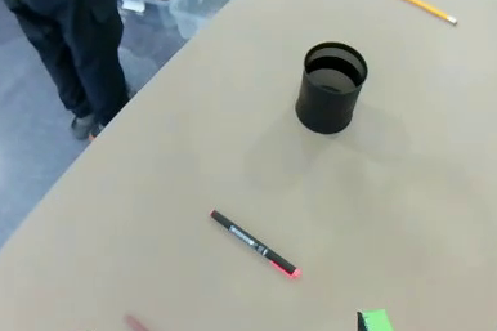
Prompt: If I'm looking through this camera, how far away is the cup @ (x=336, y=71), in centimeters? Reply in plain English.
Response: In this image, the depth of the cup @ (x=336, y=71) is roughly 60.6 cm.

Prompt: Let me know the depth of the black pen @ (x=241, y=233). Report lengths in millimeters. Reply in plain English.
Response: The camera sees the black pen @ (x=241, y=233) at a depth of 579 mm.

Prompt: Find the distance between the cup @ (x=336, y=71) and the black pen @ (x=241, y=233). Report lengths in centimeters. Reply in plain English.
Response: The estimated distance from the black pen @ (x=241, y=233) to the cup @ (x=336, y=71) is 25.5 cm.

